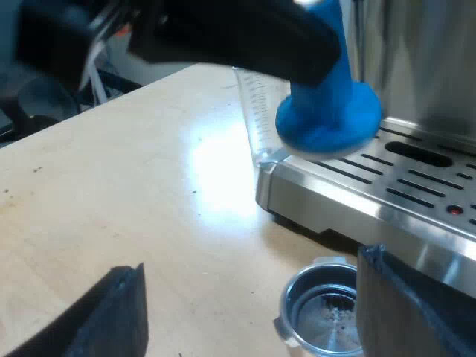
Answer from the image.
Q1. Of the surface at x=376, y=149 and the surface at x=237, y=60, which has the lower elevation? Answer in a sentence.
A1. Of the surface at x=376, y=149 and the surface at x=237, y=60, the surface at x=376, y=149 is lower.

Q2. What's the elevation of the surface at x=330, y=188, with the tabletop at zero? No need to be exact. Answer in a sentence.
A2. Measured up from the tabletop, the surface at x=330, y=188 is at 0.05 meters.

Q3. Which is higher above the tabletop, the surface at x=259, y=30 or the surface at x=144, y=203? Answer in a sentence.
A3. The one that's higher is the surface at x=259, y=30.

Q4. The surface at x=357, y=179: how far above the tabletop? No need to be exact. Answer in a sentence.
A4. Measured up from the tabletop, the surface at x=357, y=179 is at 0.05 meters.

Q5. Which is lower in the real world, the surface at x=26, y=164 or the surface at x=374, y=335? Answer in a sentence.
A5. Of the surface at x=26, y=164 and the surface at x=374, y=335, the surface at x=26, y=164 is lower.

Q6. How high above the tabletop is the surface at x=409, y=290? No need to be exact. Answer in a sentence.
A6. Measured up from the tabletop, the surface at x=409, y=290 is at 0.19 meters.

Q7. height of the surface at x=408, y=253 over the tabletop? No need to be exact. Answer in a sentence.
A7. Relative to the tabletop, the height of the surface at x=408, y=253 is 0.03 meters.

